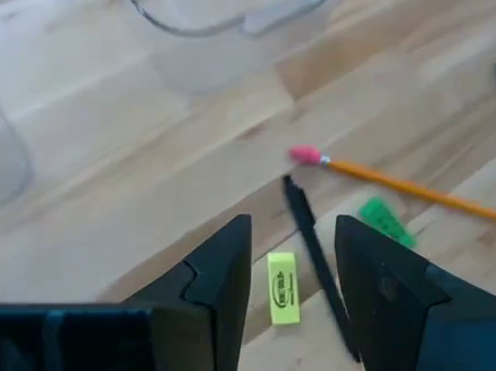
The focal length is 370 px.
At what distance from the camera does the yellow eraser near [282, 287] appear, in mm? Around 270 millimeters
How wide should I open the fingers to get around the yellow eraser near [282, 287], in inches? Around 0.8 inches
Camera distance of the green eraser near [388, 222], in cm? Around 29.4 centimeters
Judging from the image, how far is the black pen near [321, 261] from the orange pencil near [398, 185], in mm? Around 91 millimeters
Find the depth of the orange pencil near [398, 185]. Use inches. Around 11.9 inches
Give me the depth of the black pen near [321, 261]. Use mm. Around 278 millimeters
